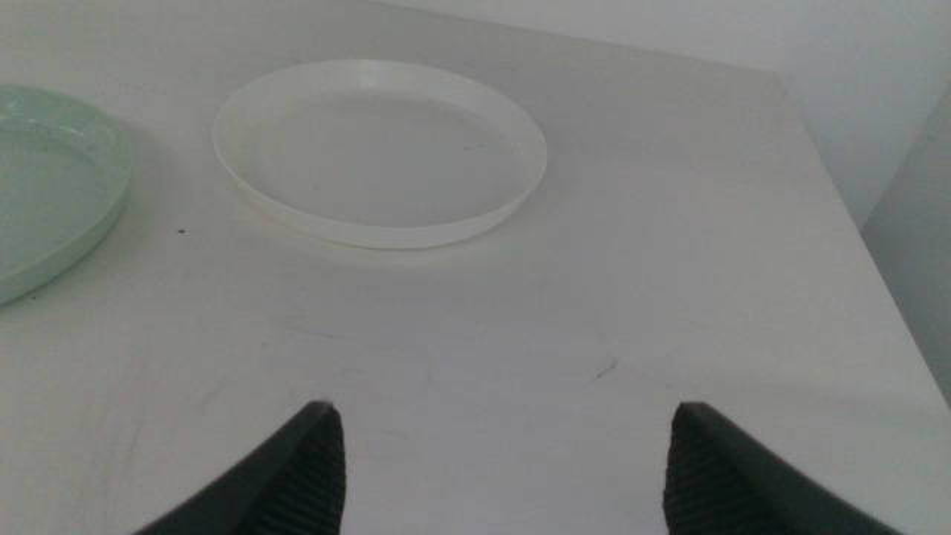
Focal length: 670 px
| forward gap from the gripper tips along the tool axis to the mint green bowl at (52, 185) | 23.4cm |
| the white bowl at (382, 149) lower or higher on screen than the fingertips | higher |
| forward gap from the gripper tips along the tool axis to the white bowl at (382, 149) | 30.6cm |
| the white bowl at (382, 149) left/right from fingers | left: 6.4cm |
